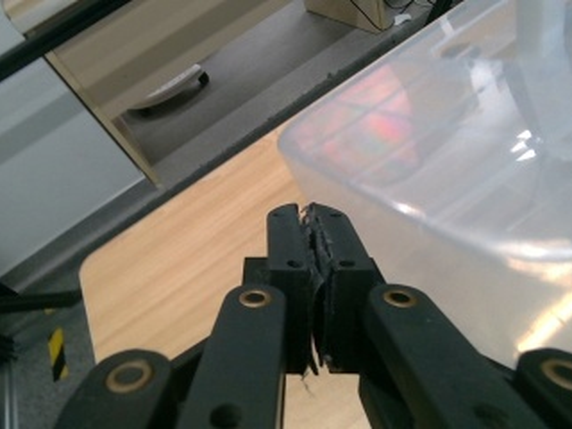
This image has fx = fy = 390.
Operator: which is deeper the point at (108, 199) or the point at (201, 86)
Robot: Between the point at (108, 199) and the point at (201, 86), the more distant from the lens is the point at (201, 86).
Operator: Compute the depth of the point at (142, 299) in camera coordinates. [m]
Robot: The estimated depth of the point at (142, 299) from the camera is 0.415 m.
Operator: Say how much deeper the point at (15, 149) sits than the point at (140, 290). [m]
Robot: The distance from the camera to the point at (15, 149) minus the distance to the point at (140, 290) comes out to 0.762 m.
